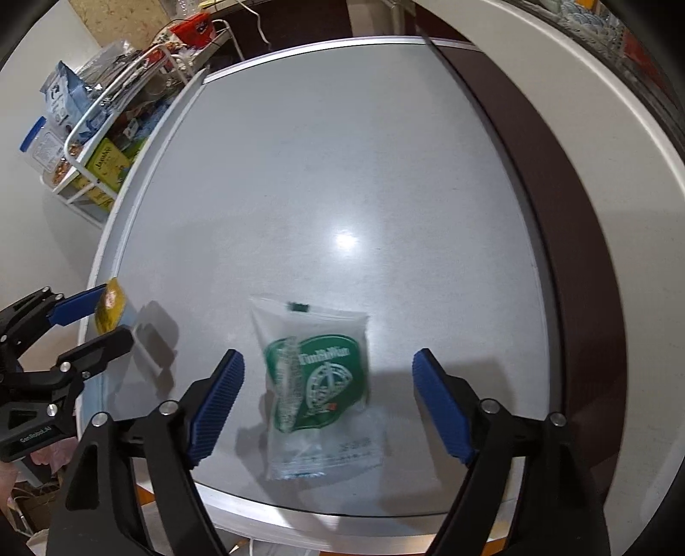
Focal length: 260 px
quick check: the spot at pixel (514, 350) or the spot at pixel (294, 225) closer to cam?
A) the spot at pixel (514, 350)
B) the spot at pixel (294, 225)
Answer: A
What's the distance to the spot at pixel (267, 132) from the camera position?
A) 12 inches
B) 5 inches
C) 4 inches
D) 8 inches
Answer: D
The spot at pixel (249, 87) — depth?
A) 10 inches
B) 18 inches
Answer: A
What's the camera's distance to the spot at pixel (251, 396)?
A) 8 inches
B) 5 inches
C) 15 inches
D) 11 inches
Answer: B
What's the range from the camera to the spot at pixel (130, 392)?
A) 59 inches
B) 28 inches
C) 6 inches
D) 13 inches
Answer: C
Camera distance of the spot at pixel (254, 251)?
A) 4 inches
B) 12 inches
C) 7 inches
Answer: C
